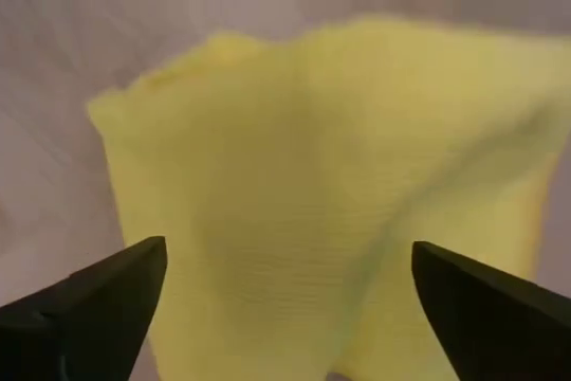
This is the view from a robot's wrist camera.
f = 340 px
distance from fingertips to the yellow towel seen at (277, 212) - 4 cm
